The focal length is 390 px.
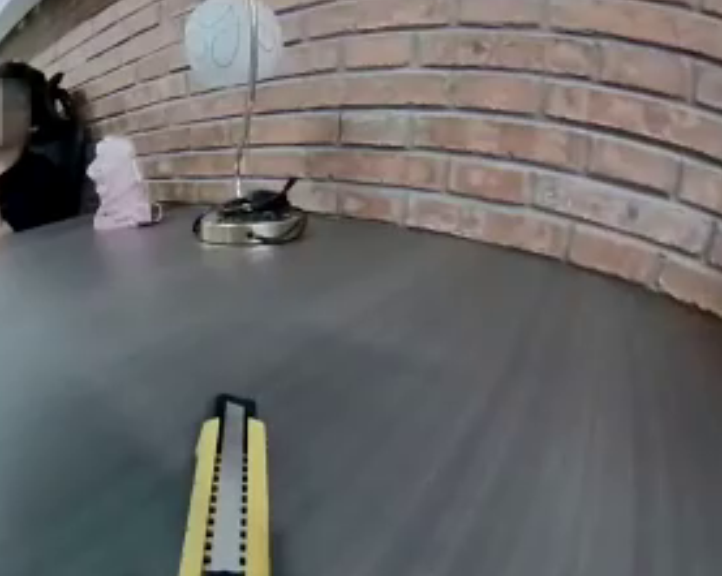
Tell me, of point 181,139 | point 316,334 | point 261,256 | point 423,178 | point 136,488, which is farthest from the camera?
point 181,139

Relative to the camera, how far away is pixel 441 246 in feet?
1.857

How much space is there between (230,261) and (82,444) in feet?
1.017

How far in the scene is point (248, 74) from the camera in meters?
0.502

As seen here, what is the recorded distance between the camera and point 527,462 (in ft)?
0.568

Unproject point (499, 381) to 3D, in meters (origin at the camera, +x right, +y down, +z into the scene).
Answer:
(0.084, 0.053, 0.240)

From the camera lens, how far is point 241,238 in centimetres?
50.2

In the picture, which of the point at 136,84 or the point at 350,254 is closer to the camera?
the point at 350,254

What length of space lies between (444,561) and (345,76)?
2.226 feet

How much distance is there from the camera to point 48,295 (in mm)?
309

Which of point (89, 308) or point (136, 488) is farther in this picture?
point (89, 308)

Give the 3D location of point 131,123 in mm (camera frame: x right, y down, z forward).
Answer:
(-541, -451, 894)

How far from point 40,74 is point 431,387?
48.85 inches

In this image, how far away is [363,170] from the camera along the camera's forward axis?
26.38 inches

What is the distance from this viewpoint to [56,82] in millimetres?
872

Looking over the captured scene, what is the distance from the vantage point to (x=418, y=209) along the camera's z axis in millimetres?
646

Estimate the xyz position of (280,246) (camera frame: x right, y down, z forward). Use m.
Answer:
(-0.099, -0.055, 0.505)

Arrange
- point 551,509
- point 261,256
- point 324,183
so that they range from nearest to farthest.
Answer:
1. point 551,509
2. point 261,256
3. point 324,183

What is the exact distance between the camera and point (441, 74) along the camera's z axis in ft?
1.903

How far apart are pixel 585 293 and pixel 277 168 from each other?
1.778ft

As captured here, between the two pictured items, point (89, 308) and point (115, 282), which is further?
point (115, 282)

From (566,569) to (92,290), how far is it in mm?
406

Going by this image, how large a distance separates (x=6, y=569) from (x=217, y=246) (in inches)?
17.86
